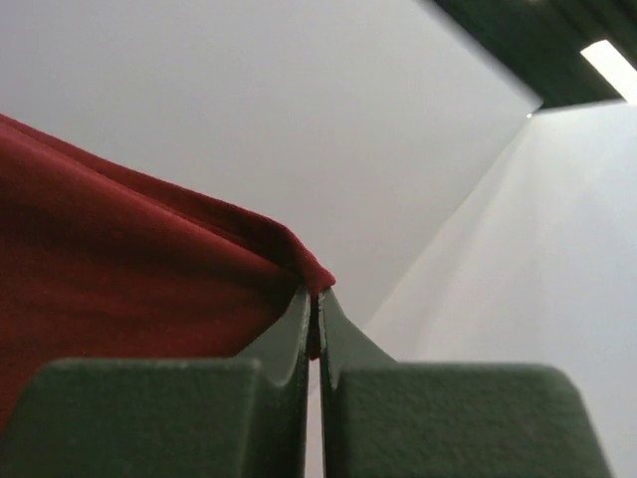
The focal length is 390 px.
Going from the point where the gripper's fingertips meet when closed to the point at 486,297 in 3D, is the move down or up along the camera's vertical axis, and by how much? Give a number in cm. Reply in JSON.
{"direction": "down", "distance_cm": 5.6}

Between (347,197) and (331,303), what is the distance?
0.615 meters

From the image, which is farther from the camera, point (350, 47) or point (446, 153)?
point (446, 153)

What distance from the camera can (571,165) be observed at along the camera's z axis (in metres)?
0.561

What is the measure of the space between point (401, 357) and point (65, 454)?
62.8cm

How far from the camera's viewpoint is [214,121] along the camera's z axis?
0.646 meters

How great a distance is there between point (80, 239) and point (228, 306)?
5.4 cm

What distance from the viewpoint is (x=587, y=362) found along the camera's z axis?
14.56 inches

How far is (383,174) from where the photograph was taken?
732 millimetres

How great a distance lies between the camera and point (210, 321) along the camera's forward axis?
14.1 cm

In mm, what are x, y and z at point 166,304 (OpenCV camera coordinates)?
(-54, 21, 138)

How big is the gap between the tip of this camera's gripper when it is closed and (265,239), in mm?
32

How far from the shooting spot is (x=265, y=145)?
0.674m

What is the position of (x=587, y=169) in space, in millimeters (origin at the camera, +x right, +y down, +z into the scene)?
(367, -101, 528)

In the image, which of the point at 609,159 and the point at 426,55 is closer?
the point at 609,159

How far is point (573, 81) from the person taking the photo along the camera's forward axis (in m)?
2.008

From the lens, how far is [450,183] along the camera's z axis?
2.495 feet

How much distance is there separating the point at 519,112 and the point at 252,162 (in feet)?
1.721

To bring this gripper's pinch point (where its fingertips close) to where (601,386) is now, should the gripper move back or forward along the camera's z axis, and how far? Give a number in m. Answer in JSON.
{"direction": "forward", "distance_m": 0.198}

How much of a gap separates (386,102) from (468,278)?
34.2cm

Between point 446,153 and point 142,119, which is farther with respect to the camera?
point 446,153

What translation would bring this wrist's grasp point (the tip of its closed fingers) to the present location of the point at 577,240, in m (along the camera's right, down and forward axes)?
(0.315, -0.023, 0.319)

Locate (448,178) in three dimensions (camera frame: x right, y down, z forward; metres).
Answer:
(0.251, -0.125, 0.757)

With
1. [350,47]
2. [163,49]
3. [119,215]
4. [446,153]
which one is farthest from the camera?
[446,153]

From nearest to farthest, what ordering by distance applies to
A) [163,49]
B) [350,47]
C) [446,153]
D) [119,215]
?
[119,215], [163,49], [350,47], [446,153]

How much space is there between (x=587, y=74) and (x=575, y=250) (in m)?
2.055

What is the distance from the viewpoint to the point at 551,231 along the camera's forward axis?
1.685 feet
